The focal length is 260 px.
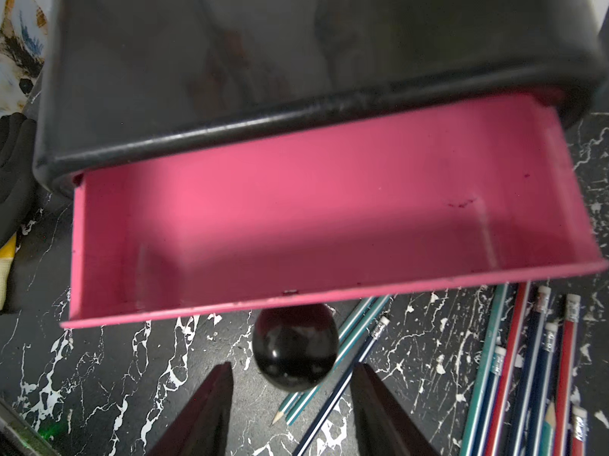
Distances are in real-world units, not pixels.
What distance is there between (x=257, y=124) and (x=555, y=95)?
0.268 feet

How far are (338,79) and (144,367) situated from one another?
1.018ft

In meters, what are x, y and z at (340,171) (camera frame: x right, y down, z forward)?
(0.016, -0.023, 0.114)

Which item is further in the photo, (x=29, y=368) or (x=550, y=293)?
(x=29, y=368)

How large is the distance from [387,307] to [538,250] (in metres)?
0.15

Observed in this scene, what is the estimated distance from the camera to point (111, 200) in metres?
0.12

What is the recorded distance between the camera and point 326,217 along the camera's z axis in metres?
0.11

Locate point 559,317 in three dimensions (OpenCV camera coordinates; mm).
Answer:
(198, 65, 207)

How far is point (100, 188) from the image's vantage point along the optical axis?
0.361 feet

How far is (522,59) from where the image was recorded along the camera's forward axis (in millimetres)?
64

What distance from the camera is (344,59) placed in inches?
2.77

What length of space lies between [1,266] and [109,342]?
0.605 feet

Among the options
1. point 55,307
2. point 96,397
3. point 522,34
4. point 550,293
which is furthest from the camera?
point 55,307

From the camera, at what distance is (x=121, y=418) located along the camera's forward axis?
0.830 feet

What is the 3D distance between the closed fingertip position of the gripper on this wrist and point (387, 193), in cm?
7.8

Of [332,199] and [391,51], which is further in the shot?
[332,199]

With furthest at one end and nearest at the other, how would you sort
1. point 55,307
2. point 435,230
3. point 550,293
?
point 55,307 > point 550,293 > point 435,230

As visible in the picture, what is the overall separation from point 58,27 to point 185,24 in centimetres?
5.7

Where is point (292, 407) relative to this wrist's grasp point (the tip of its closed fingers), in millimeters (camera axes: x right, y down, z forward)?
(-7, 97, 130)

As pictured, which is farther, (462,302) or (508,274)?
(462,302)

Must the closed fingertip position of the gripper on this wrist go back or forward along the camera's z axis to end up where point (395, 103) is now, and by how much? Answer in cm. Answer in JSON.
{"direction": "back", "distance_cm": 2.6}

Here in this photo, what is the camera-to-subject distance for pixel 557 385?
199 mm

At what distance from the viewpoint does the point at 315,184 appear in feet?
0.38

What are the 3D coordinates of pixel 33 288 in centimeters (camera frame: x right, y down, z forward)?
(-33.4, 7.0, 29.7)

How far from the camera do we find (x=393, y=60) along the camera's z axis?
68 mm

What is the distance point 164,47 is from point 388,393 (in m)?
0.13

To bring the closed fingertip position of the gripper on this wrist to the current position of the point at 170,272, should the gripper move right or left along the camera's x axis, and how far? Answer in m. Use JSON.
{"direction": "left", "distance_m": 0.062}
